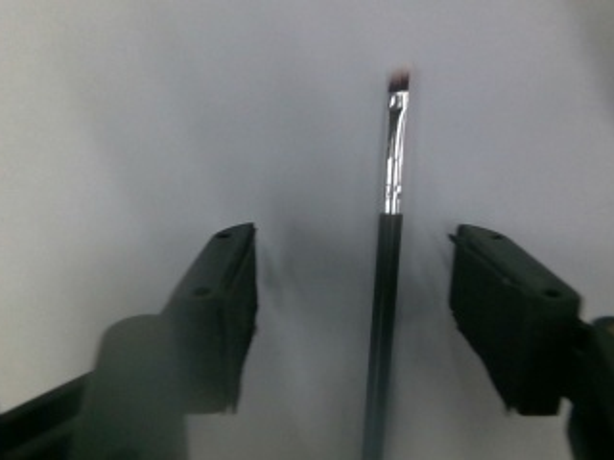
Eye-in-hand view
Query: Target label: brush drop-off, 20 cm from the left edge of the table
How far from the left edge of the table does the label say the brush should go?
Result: The label says it should go 20 cm from the left edge.
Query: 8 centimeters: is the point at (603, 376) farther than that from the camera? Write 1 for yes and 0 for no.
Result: 0
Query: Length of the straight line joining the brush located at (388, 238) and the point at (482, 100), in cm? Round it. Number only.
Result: 4
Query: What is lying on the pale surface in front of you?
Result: A thin brush
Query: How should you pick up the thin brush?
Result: Gently, by its dark handle, avoiding the bristles
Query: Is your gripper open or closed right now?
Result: Open
